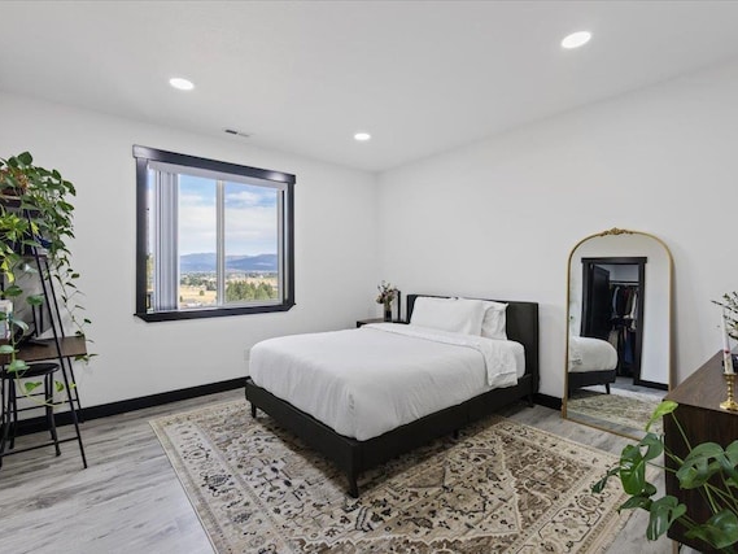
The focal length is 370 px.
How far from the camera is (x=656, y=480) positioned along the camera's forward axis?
7.59 ft

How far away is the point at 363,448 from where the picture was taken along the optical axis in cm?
212

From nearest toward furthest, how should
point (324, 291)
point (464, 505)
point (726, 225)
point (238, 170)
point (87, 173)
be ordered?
point (464, 505) → point (726, 225) → point (87, 173) → point (238, 170) → point (324, 291)

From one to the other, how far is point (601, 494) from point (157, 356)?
3.73 metres

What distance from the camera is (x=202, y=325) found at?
3.89m

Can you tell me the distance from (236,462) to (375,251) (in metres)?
3.48

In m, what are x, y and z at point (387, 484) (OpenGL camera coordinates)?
(0.11, -1.26, -2.26)

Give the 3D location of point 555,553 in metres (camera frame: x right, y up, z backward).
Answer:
(0.86, -1.27, -1.72)

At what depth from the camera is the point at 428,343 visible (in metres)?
3.24

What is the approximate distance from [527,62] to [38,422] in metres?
4.63

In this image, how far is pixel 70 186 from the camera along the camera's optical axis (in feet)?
8.90

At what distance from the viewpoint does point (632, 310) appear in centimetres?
297

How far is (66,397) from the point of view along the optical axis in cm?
316

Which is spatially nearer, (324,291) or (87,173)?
(87,173)

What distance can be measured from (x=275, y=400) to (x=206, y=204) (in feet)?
7.98

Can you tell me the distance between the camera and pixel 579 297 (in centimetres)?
327

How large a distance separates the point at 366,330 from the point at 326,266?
127cm

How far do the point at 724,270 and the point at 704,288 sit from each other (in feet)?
0.53

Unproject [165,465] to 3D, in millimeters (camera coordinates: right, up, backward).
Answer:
(-1377, -1272, -2504)

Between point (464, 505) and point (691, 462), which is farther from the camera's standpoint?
point (464, 505)

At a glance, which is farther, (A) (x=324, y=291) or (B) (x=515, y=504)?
(A) (x=324, y=291)

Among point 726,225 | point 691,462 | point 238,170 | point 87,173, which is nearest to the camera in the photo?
point 691,462

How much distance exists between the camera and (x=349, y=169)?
5.12 meters
